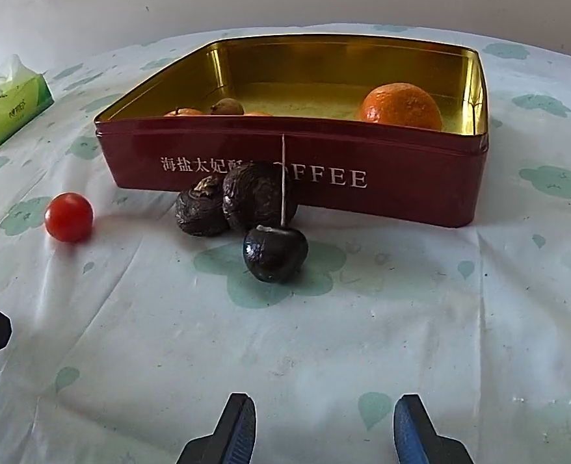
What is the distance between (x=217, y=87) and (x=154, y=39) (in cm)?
54.9

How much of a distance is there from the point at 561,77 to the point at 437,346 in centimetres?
42.6

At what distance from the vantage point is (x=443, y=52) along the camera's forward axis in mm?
285

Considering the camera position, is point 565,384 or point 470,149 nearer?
point 565,384

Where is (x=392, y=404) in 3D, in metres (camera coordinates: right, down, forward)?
(0.036, 0.059, 0.124)

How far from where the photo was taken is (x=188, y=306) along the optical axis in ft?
0.562

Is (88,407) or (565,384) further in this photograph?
(88,407)

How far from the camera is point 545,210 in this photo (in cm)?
19.1

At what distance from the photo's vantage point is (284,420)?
12.6 centimetres

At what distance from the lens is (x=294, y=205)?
195mm

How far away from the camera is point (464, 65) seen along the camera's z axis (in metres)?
0.283

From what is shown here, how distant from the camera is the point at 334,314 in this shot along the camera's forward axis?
0.517 ft

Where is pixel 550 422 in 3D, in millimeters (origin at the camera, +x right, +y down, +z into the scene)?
(94, 64, 107)

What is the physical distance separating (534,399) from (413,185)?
0.361 feet

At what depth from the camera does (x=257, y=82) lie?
366mm

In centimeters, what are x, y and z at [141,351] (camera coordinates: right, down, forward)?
(-6.2, 4.8, 15.6)

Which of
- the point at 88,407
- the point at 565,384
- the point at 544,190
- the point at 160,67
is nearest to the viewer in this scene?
the point at 565,384

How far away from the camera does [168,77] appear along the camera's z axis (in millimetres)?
303

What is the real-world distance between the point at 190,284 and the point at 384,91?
0.132 meters

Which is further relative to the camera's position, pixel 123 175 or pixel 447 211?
pixel 123 175

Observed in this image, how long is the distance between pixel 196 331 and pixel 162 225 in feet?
0.263

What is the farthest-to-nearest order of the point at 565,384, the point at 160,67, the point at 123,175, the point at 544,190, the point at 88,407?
1. the point at 160,67
2. the point at 123,175
3. the point at 544,190
4. the point at 88,407
5. the point at 565,384
